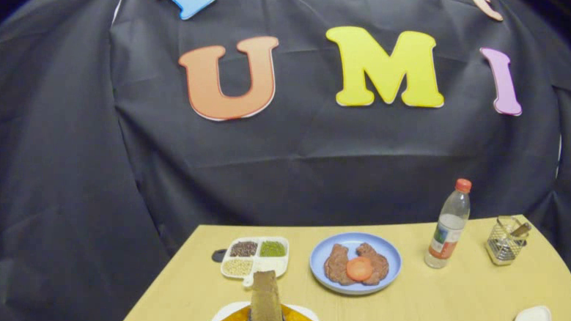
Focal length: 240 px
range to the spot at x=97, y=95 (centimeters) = 61.5
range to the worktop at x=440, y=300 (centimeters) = 31.1
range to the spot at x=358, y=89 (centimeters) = 68.1
